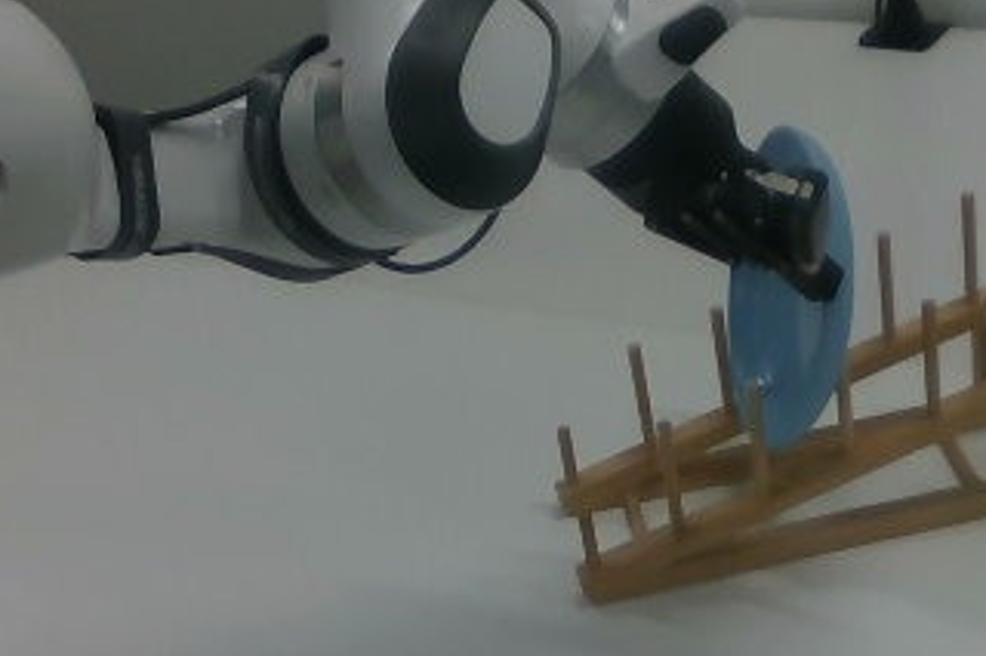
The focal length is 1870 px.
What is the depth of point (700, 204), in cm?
98.6
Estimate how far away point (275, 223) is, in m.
0.855
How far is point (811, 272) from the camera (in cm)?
102.1
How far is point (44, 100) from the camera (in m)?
0.644
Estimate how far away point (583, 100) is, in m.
0.887
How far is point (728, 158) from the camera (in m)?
0.943
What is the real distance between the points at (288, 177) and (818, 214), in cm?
28.3
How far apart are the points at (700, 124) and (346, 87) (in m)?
0.202
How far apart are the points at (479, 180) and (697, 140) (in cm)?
16.2
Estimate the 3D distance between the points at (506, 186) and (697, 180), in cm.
14.7
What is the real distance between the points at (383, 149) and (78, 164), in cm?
16.3
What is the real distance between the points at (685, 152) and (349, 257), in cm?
17.7
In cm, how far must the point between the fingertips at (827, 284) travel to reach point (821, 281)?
2.0
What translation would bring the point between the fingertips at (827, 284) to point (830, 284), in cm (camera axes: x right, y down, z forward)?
0.0, 0.2, -2.1
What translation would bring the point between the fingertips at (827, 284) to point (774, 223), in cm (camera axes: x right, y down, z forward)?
-3.3, -2.9, -5.3
